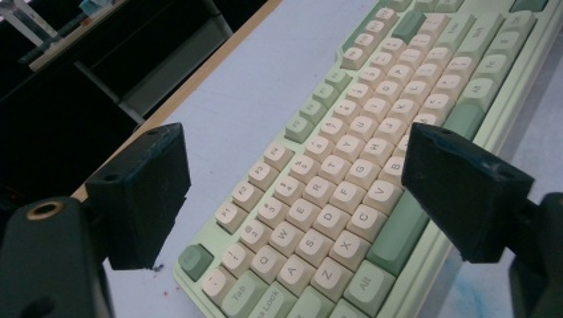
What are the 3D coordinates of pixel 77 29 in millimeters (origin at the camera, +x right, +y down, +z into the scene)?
(-740, -471, 1035)

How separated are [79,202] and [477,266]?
0.584 feet

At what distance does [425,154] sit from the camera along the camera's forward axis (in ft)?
0.303

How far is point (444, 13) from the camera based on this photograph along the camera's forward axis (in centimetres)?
23.8

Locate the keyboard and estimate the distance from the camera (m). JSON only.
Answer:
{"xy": [371, 113], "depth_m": 0.208}

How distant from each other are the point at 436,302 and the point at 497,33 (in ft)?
0.637

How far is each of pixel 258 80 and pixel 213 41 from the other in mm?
1543

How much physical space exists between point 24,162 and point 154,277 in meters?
1.639

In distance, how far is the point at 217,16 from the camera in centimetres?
168.1

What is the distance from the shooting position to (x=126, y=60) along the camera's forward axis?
1.459 meters

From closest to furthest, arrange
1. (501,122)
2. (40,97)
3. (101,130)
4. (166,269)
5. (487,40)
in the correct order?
(501,122) → (487,40) → (166,269) → (40,97) → (101,130)

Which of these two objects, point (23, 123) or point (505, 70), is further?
point (23, 123)

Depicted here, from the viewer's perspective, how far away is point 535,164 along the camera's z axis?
0.549ft

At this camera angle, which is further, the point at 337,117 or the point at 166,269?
the point at 166,269

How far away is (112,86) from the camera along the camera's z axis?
1.448m

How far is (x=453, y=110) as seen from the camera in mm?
184

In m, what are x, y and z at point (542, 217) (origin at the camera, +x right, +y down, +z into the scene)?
(0.057, 0.013, 0.062)

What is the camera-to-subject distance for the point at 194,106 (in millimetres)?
406
